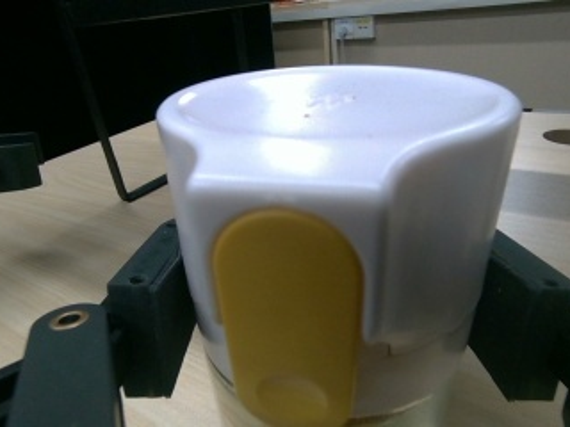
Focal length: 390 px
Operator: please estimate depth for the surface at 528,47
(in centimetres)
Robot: 126.0 cm
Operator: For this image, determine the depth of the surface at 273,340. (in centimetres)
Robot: 6.3 cm
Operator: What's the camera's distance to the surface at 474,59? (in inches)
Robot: 54.1 in
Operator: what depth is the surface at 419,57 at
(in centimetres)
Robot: 149.2 cm
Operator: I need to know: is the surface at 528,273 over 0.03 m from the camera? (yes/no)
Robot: yes
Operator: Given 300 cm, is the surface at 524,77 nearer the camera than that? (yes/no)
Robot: yes
